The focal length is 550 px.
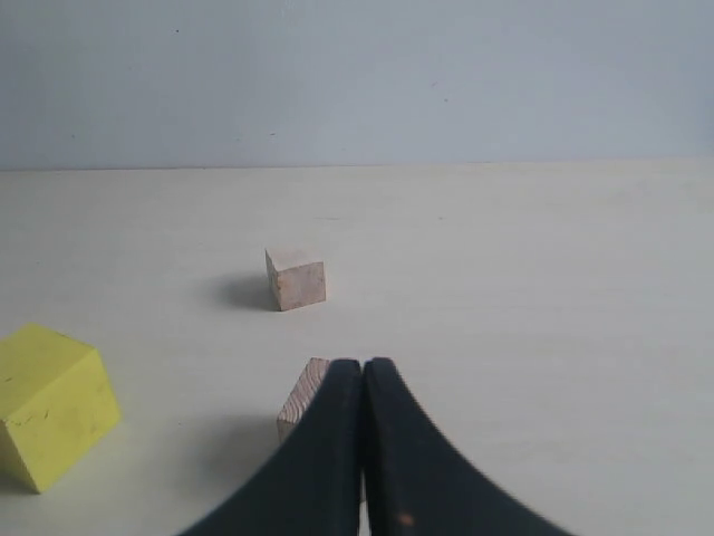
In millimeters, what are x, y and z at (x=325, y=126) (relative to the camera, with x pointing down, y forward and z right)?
(-144, 661, -36)

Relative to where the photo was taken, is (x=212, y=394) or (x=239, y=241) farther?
(x=239, y=241)

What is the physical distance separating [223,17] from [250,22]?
29 mm

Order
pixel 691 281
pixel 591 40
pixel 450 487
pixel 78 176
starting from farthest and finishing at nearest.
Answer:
1. pixel 78 176
2. pixel 591 40
3. pixel 691 281
4. pixel 450 487

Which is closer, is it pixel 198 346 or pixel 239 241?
pixel 198 346

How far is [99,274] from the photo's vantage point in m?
0.492

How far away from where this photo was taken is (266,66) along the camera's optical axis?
625mm

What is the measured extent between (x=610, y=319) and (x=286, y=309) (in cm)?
25.0

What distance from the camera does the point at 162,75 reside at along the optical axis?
63.4 centimetres

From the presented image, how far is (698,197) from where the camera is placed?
58.8 cm

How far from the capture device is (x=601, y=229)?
534mm

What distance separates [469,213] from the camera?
0.570 metres

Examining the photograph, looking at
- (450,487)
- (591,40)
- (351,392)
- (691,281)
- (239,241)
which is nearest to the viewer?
(450,487)

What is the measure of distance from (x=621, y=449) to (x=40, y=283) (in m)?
0.465

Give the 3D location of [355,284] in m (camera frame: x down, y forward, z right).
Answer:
(0.032, 0.468, 0.000)

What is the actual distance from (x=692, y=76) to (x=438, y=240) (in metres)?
0.359

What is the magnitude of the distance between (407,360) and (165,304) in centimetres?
20.5

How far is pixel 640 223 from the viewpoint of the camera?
0.543 metres

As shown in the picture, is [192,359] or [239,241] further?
[239,241]

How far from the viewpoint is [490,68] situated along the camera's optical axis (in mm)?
619

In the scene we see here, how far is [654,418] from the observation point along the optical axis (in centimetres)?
34.1

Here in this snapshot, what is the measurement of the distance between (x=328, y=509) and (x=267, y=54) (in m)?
0.612

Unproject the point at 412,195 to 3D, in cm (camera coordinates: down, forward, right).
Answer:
(-5.6, 60.8, 6.3)
